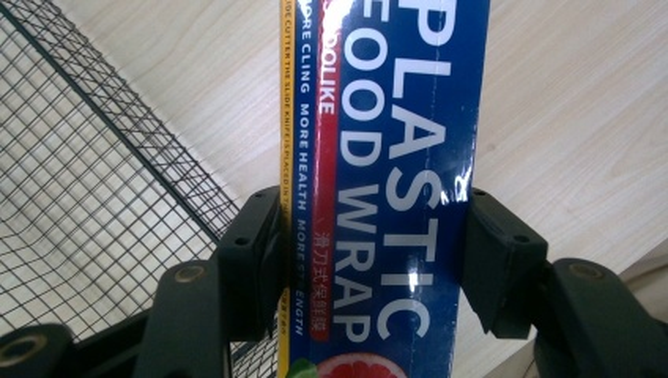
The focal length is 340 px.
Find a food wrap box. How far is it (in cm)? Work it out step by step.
Position in the image: (383, 57)
Opposite edges: (281, 188), (470, 189)
Size in pixels = sqrt((470 - 281)^2 + (189 - 188)^2) = 189 px
True size: about 4.3 cm
Distance from the camera = focal length * true size / size in pixels = 340 * 4.3 / 189 = 7.7 cm
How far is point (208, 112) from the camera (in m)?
0.258
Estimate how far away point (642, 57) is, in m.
0.262
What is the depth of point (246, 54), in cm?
25.3
